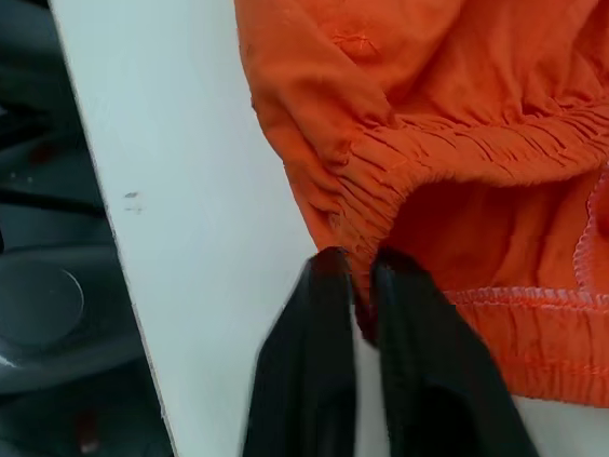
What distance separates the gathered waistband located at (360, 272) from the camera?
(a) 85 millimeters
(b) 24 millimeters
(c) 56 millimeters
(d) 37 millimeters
(a)
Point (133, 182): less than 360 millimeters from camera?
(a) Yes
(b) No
(a)
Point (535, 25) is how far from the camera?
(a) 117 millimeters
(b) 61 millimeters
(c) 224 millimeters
(a)
